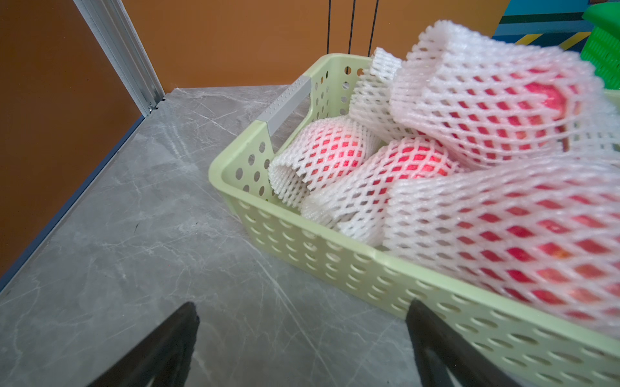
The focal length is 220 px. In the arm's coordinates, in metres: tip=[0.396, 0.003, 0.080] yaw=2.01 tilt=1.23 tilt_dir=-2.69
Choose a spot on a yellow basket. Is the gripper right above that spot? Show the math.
Yellow basket: pixel (302, 254)
Where the gripper would land: (305, 346)
Offset right in the picture ≈ -0.002 m
Offset up in the picture ≈ 0.038 m
Picture right, in the arm's axes = (cos(yaw), sin(yaw)) = (cos(2.01), sin(2.01)) = (-0.425, 0.905)
Picture up, in the arm's axes = (-sin(yaw), cos(yaw)) = (-0.905, -0.425)
Move = offset right × picture right + offset up × picture up = -0.002 × (-0.425, 0.905) + 0.038 × (-0.905, -0.425) = (-0.034, -0.018) m
Target = tip + move = (0.396, 0.003) + (-0.034, -0.018) = (0.362, -0.015) m
Length of the move = √((-0.034)² + (-0.018)²) = 0.038 m
Lined up (within 0.02 m)? 0.038 ≥ 0.02, so no
